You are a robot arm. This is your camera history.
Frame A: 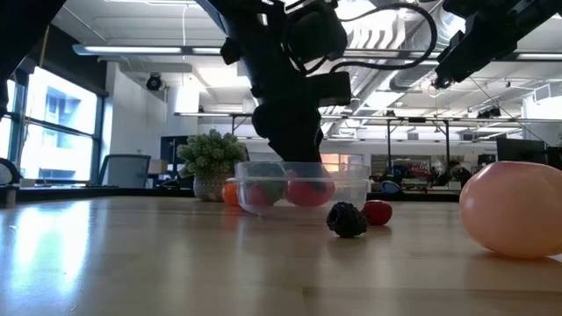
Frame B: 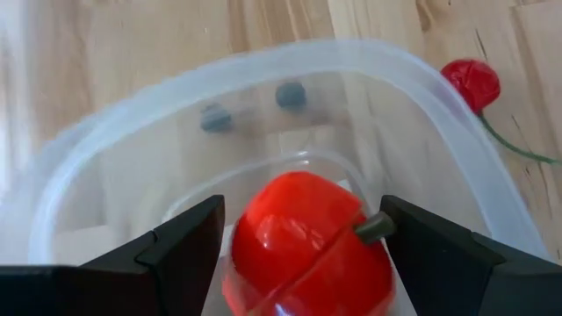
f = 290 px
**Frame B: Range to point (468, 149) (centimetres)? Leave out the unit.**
13.6

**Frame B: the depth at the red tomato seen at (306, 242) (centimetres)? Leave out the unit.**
7.9

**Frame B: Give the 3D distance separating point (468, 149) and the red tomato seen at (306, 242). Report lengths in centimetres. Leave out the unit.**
10.5

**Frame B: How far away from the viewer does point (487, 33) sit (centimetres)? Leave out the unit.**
14.1

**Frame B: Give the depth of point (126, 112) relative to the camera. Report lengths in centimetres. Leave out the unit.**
14.7

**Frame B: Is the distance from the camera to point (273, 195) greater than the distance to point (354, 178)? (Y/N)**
N

